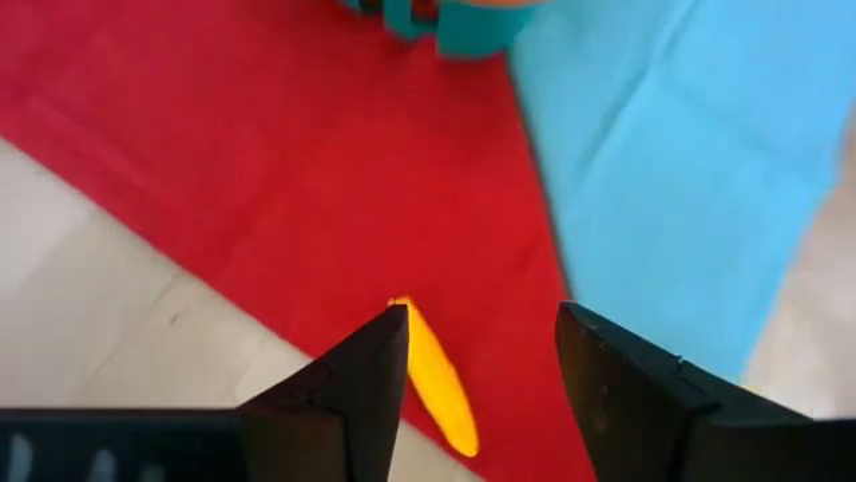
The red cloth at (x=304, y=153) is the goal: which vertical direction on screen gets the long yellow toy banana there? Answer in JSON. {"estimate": "up"}
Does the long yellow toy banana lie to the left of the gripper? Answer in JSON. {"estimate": true}
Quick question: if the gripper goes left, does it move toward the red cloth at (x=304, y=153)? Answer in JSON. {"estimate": true}
